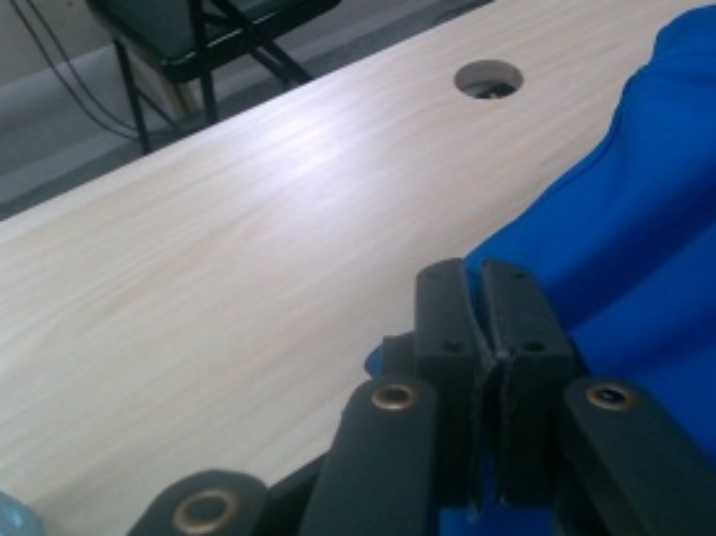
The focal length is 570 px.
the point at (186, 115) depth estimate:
1484 millimeters
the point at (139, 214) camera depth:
362 millimeters
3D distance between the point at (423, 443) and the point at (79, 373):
272 millimeters
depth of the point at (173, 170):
385 millimeters
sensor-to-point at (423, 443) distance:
64 millimeters
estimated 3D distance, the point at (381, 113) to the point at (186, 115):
1213 millimeters
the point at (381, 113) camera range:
391 millimeters
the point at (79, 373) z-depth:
293 millimeters
